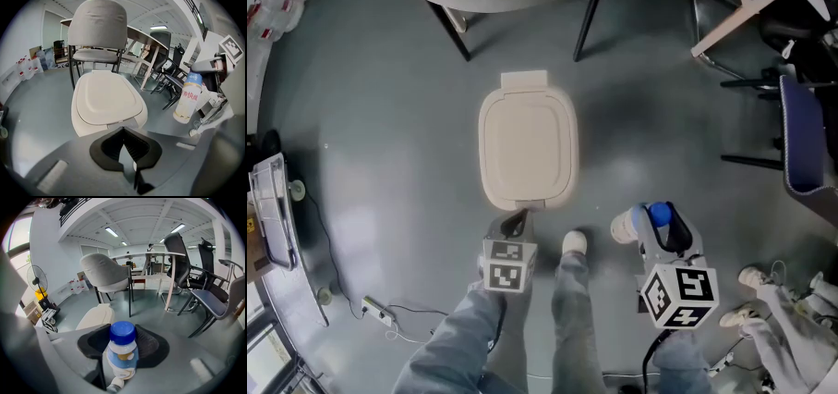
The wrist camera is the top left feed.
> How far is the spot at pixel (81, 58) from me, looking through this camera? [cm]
36.8 cm
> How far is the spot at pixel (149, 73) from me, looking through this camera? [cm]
85.7 cm
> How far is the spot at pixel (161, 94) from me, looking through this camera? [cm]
118.1 cm
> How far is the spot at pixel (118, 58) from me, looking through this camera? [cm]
52.2 cm
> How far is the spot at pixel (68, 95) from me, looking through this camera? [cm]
58.6 cm
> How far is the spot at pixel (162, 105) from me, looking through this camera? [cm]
89.0 cm
